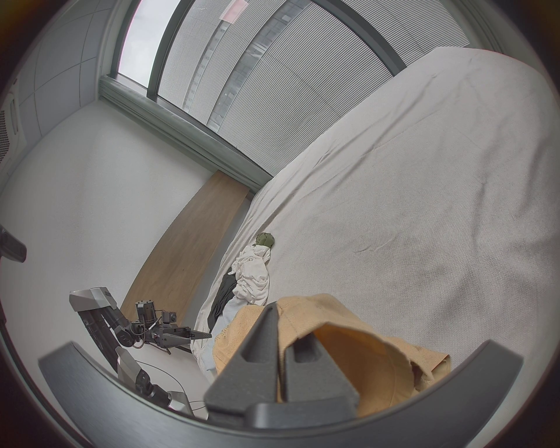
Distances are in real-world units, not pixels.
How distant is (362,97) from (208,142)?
1.30m

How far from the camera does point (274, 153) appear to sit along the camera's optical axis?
1.33 metres

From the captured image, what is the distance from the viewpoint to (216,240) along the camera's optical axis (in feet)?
3.73

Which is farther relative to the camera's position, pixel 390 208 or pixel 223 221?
pixel 223 221

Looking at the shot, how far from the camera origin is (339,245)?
1.044 feet

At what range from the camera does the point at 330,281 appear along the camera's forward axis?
285 millimetres

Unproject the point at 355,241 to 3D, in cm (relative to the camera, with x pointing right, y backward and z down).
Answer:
(15.4, -28.4, 3.5)

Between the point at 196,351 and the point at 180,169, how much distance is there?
1.47 meters

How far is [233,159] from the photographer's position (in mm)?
1294

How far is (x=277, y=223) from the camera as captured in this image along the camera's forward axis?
2.182ft

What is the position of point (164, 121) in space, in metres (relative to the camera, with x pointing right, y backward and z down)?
(-1.078, -1.023, -0.962)

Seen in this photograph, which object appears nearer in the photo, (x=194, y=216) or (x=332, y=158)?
(x=332, y=158)

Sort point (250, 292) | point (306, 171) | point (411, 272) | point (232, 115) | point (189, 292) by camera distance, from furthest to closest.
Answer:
1. point (232, 115)
2. point (189, 292)
3. point (306, 171)
4. point (250, 292)
5. point (411, 272)

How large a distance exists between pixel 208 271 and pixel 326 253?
97.1 cm

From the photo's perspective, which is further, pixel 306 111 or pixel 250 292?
pixel 306 111

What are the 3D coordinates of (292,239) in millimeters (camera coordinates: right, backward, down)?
(42, -496, 49)

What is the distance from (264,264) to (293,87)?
3.975 feet

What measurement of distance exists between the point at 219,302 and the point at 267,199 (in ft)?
2.35

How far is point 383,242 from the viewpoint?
9.12 inches

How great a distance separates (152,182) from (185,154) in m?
0.49

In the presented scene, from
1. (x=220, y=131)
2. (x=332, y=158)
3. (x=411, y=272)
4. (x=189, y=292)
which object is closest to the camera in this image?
(x=411, y=272)

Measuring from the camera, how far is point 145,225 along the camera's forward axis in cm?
90.2

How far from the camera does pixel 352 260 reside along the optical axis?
0.878ft
